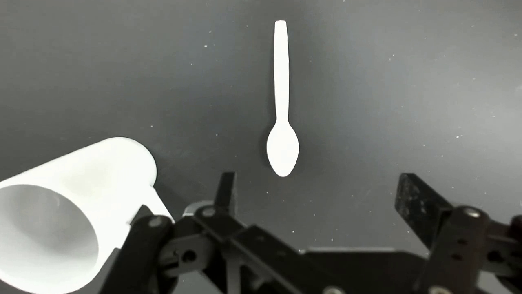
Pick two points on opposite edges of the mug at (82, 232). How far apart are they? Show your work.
Actual span ≈ 8.7 cm
Edge pixels: (53, 159), (98, 272)
Span in the image = √((98 − 53)² + (272 − 159)²) = 122 px
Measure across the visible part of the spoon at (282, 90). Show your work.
Actual span ≈ 14.8 cm
Edge pixels: (282, 20), (282, 176)
Span in the image = 176 − 20 = 156 px
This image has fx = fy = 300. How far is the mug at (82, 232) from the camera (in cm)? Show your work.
Distance = focal length × actual span / span in the image = 300 × 8.7 / 122 = 21.4 cm
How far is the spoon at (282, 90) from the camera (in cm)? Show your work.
Distance = focal length × actual span / span in the image = 300 × 14.8 / 156 = 28.5 cm
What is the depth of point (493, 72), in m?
0.285
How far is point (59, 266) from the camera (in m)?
0.222
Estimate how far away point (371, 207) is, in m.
0.329
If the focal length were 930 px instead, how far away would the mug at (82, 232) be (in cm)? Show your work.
Distance = focal length × actual span / span in the image = 930 × 8.7 / 122 = 66.3 cm
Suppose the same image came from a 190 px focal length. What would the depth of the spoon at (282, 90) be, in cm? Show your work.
Distance = focal length × actual span / span in the image = 190 × 14.8 / 156 = 18.0 cm
